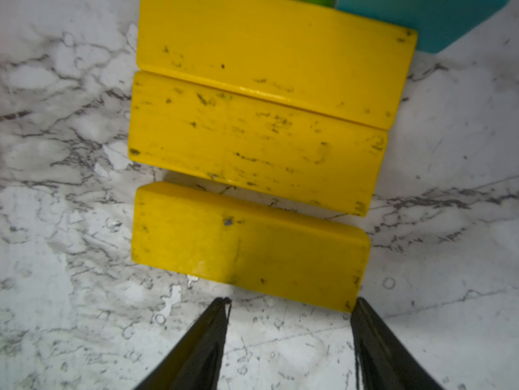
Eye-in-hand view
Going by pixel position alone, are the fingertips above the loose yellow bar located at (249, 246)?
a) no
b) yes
a)

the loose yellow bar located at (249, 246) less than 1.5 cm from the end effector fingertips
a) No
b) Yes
a)

